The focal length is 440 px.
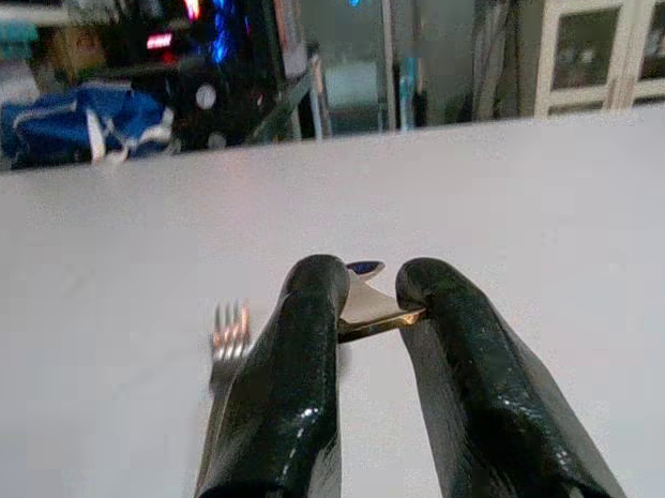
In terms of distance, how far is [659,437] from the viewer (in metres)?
0.19

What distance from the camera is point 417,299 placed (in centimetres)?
8.9

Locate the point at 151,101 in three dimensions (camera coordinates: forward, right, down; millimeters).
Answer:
(937, -392, -320)

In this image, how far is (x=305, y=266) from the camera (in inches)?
3.56

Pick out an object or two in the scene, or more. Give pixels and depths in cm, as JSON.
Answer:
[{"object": "thin metal utensil", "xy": [367, 300], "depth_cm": 10.5}]

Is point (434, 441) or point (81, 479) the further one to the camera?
point (81, 479)

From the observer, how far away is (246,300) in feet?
1.04

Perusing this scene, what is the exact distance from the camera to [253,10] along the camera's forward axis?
1153 millimetres

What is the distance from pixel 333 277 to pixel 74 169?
815 millimetres

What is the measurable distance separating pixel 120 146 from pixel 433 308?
0.90 metres

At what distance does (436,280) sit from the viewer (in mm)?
86

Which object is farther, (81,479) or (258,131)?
(258,131)

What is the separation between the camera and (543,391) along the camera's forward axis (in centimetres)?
6.1

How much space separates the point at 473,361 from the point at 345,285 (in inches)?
1.39

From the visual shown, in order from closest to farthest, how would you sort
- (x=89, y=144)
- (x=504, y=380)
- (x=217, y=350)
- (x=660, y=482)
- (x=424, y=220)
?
(x=504, y=380) < (x=660, y=482) < (x=217, y=350) < (x=424, y=220) < (x=89, y=144)

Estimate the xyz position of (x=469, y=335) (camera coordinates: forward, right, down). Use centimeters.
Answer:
(6.9, 2.2, 1.4)

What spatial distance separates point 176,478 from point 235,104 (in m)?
0.97

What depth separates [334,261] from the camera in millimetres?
94
